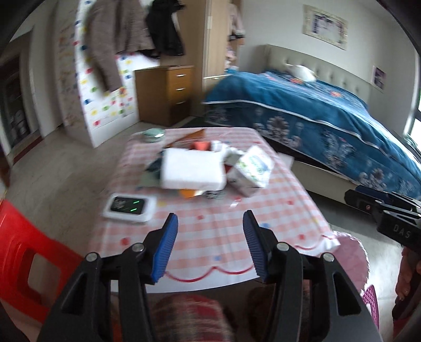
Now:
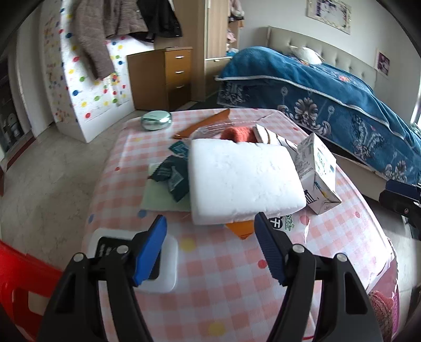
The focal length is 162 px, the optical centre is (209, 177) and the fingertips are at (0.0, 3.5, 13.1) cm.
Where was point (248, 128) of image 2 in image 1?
[207, 142]
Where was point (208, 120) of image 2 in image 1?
[189, 136]
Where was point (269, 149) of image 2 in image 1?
[206, 154]
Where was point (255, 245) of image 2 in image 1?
[198, 207]
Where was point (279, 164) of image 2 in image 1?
[210, 162]
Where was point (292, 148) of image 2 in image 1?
[239, 155]
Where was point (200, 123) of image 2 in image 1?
[183, 138]
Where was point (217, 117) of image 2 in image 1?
[196, 134]
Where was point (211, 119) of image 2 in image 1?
[191, 135]
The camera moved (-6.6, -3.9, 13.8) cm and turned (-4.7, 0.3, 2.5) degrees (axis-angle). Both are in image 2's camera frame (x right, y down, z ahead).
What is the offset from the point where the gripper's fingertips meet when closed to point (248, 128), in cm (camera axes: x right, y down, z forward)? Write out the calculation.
In image 1: (207, 142)
Lens distortion: small
With the camera's turn undone = (207, 142) rotated by (4.7, -0.3, -2.5) degrees = (204, 128)
Shift in x = 204 − 248 = -44 px
Pixels from centre = 204 − 209 = -5 px
Depth = (focal length × move right − pixels from centre × move ahead) / shift = (162 × (-6.6) − (-5) × 13.8) / (-44) = (-1069.2 − (-69)) / (-44) = -1000.2 / (-44) = 22.7 cm
Right of the camera ≈ 5.7 cm
Down from the camera ≈ -7.3 cm
From the fingertips = (right, down, depth) − fingertips = (5.7, -7.3, 22.7) − (0.0, 3.5, 13.1) = (5.7, -10.8, 9.6) cm
Would the fingertips close on that exact spot? no
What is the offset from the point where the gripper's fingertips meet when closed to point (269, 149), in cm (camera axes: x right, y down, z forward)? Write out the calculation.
In image 1: (206, 154)
Lens distortion: small
With the camera's turn undone = (206, 154) rotated by (4.7, -0.3, -2.5) degrees = (204, 140)
Shift in x = 204 − 269 = -65 px
Pixels from centre = 204 − 209 = -5 px
Depth = (focal length × move right − pixels from centre × move ahead) / shift = (162 × (-6.6) − (-5) × 13.8) / (-65) = (-1069.2 − (-69)) / (-65) = -1000.2 / (-65) = 15.4 cm
Right of the camera ≈ 6.0 cm
Down from the camera ≈ -2.9 cm
From the fingertips = (right, down, depth) − fingertips = (6.0, -2.9, 15.4) − (0.0, 3.5, 13.1) = (6.0, -6.4, 2.3) cm
Would the fingertips close on that exact spot? no
